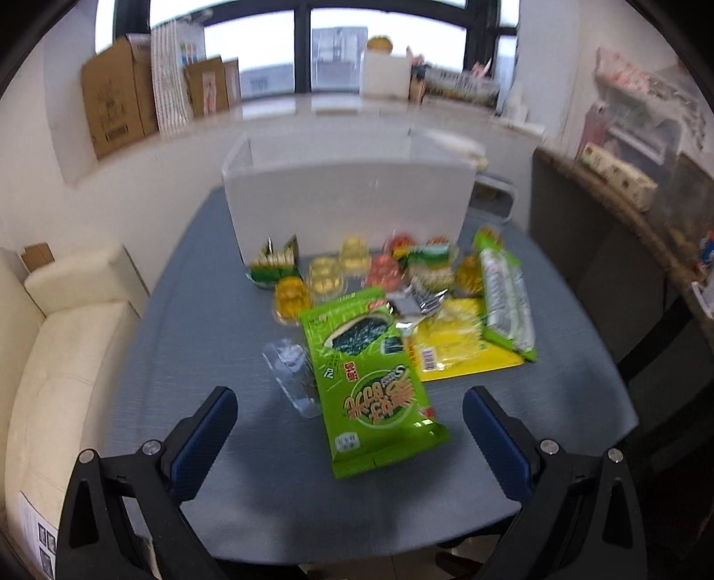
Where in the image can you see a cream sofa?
[68, 349]

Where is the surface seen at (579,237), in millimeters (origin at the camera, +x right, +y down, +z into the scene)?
(940, -296, 815)

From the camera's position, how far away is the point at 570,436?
175 millimetres

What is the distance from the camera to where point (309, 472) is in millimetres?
169

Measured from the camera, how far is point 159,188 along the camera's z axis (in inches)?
20.23

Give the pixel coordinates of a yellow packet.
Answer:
(459,344)

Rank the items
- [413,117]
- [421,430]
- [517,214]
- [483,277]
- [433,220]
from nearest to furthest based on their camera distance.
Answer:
[421,430] < [483,277] < [433,220] < [413,117] < [517,214]

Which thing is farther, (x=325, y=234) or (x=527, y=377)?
(x=325, y=234)

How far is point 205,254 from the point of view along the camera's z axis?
1.077 ft

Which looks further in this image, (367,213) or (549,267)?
(549,267)

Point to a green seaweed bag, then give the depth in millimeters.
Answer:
(371, 383), 186 millimeters

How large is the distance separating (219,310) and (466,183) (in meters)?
0.313

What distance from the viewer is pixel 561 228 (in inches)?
30.57

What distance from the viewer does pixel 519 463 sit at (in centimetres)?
6.1

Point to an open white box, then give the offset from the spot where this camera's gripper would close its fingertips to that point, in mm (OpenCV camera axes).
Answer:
(347, 200), offset (-5, -149, 145)

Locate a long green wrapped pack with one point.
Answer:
(504,299)

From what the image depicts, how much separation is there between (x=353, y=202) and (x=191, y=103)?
0.815m

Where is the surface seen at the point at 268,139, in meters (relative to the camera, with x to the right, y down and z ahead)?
(-0.135, -0.273, 0.369)

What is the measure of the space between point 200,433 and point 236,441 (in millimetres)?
127

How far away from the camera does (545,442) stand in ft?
0.212

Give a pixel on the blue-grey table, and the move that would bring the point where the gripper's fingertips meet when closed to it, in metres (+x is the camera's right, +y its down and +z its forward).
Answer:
(187, 356), offset (-0.157, 0.011, 0.095)

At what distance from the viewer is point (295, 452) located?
0.178 metres

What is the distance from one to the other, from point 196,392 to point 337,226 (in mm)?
224
